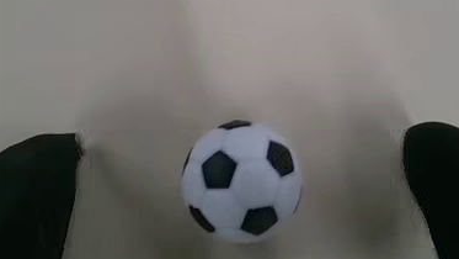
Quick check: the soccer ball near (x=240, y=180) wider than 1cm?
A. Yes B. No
A. Yes
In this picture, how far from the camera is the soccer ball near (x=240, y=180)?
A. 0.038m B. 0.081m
B. 0.081m
